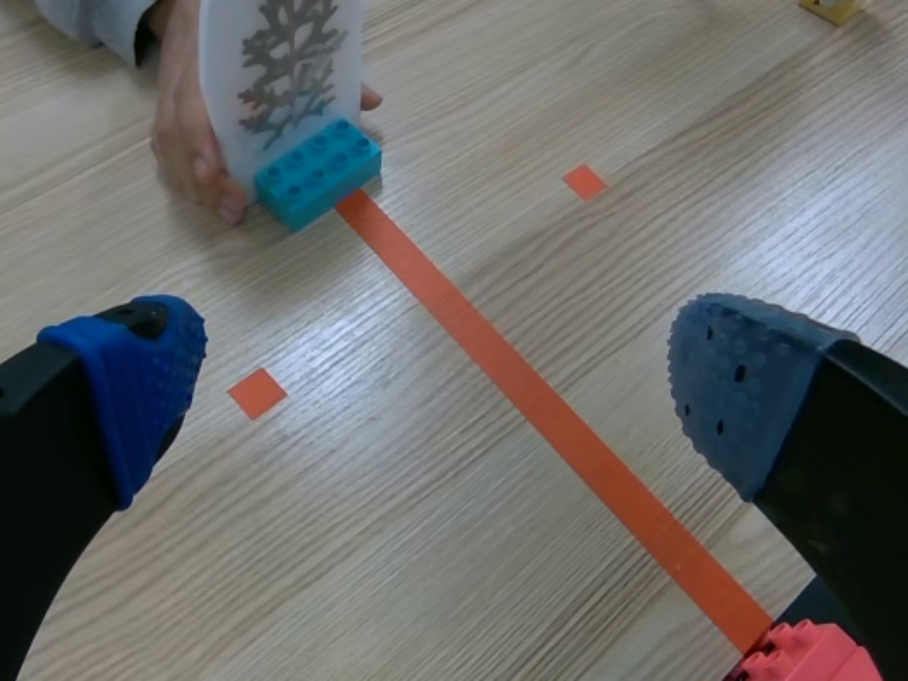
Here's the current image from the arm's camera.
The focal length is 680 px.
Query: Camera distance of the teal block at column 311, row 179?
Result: 35.5 cm
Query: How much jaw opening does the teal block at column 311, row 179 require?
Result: 3.7 cm
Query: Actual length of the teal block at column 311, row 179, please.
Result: 6.7 cm
